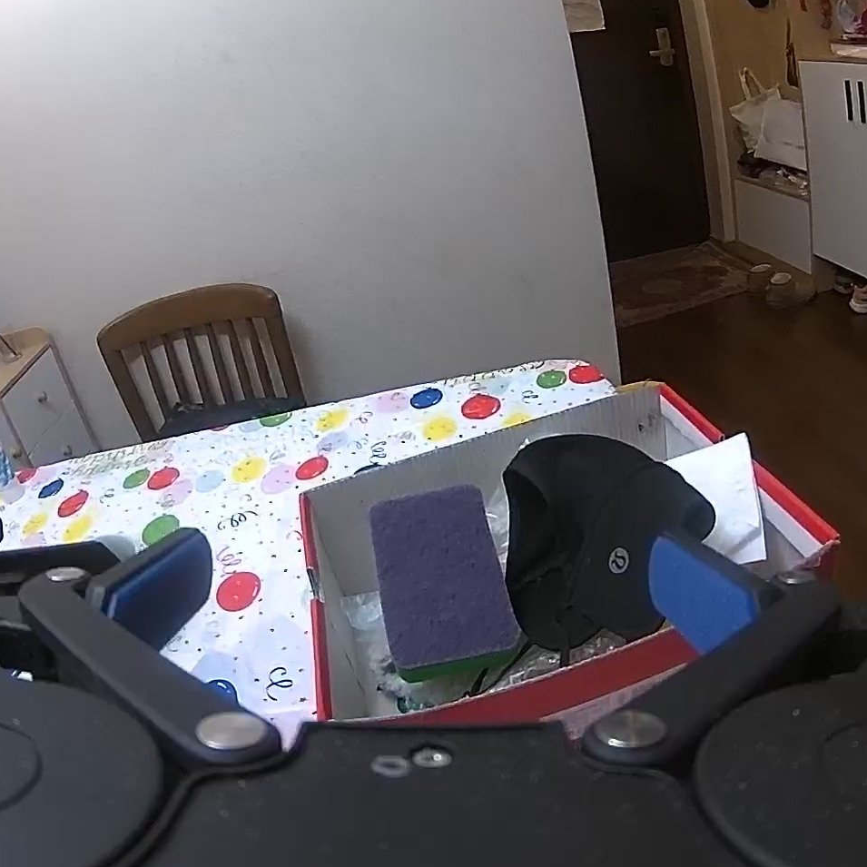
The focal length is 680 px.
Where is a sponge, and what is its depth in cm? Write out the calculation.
Position in the image: (440, 581)
Edges: (380, 596), (501, 571)
Apparent span = sqrt((501 - 380)^2 + (596 - 571)^2) = 124 px
Physical span: about 6.7 cm
Distance = focal length * physical span / apparent span = 680 * 6.7 / 124 = 36.7 cm
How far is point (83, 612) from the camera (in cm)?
7.5
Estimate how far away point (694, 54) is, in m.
2.707
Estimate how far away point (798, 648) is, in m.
0.069
